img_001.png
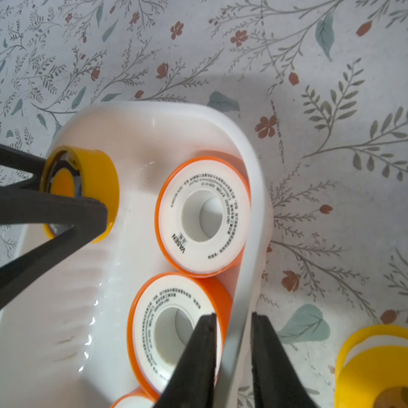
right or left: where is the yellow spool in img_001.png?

Right

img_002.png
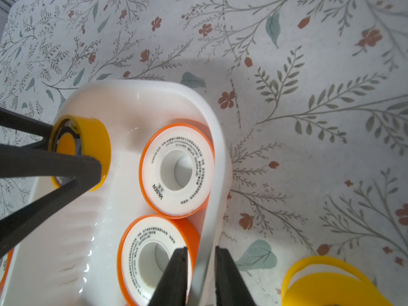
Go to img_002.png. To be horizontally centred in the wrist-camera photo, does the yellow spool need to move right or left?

Left

